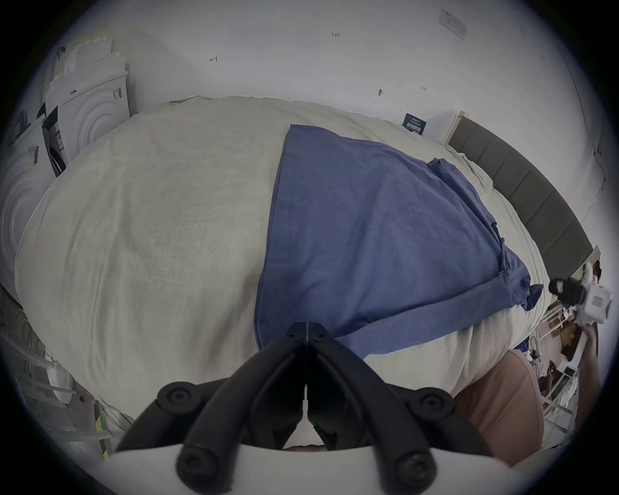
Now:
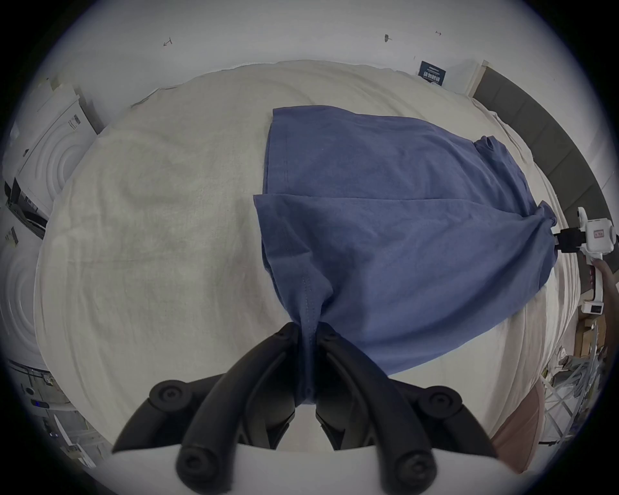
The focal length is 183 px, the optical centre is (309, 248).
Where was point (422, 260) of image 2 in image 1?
[366, 188]
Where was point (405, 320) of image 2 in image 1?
[355, 205]
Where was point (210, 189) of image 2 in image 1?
[251, 148]
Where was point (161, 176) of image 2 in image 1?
[215, 139]
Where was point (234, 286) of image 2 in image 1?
[261, 179]
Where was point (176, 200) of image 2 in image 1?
[228, 149]
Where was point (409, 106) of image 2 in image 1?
[380, 139]
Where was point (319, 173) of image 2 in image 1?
[313, 152]
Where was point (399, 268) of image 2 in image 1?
[352, 186]
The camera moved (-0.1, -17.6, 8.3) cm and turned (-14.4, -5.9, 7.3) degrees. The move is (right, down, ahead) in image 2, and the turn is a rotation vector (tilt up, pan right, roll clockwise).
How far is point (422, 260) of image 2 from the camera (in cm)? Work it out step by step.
Match in image 1: (366, 188)
Lens distortion: too large to triangulate
Depth: about 13.9 cm
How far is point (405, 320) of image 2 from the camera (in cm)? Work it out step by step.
Match in image 1: (355, 205)
Lens distortion: too large to triangulate
Depth: about 12.0 cm
